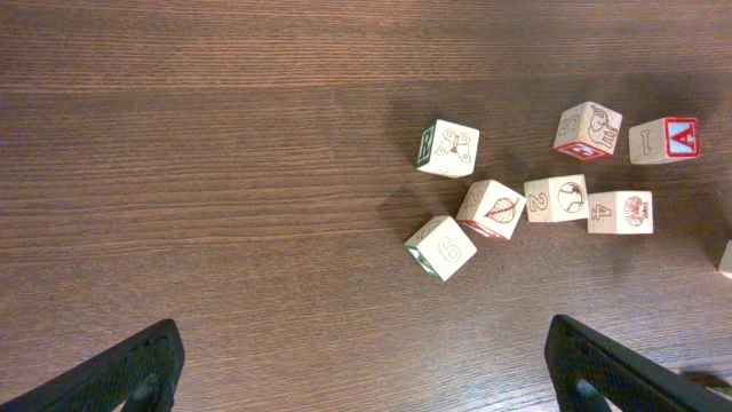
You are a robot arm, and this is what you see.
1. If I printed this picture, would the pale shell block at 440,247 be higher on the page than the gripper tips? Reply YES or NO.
YES
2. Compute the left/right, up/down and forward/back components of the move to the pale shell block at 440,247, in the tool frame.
right 47 mm, then down 55 mm, then forward 131 mm
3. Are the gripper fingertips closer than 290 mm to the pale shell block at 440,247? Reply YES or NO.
YES
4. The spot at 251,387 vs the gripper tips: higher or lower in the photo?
lower
